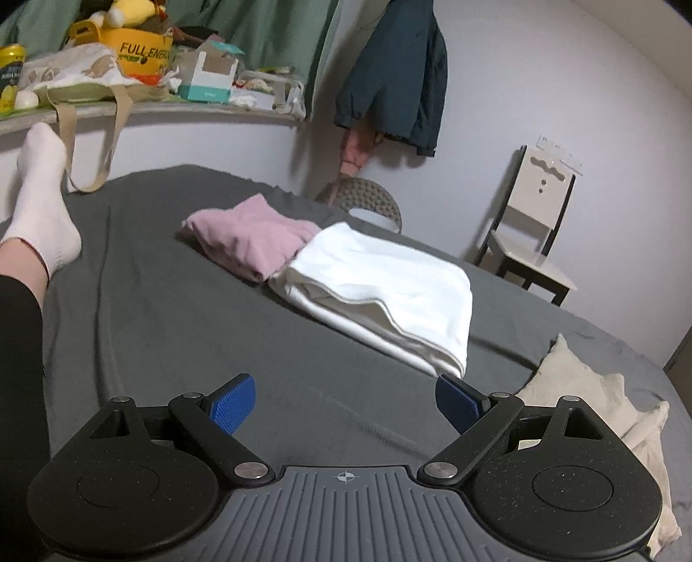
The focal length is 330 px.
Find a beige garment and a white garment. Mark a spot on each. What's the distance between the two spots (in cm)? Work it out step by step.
Beige garment: at (561, 375), depth ≈ 36.9 cm
White garment: at (397, 299), depth ≈ 34.1 cm
Offset across the image ≈ 26.3 cm
Depth offset = 36.9 - 34.1 = 2.8 cm
Straight-line distance = sqrt(offset across the image^2 + depth offset^2) = sqrt(26.3^2 + 2.8^2) = 26.4 cm
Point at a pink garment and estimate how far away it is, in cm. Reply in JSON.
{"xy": [248, 238], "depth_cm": 34.6}
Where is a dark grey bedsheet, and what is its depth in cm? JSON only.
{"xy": [145, 320], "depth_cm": 24.6}
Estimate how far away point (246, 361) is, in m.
0.255
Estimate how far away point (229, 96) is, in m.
0.771
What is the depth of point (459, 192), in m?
1.559
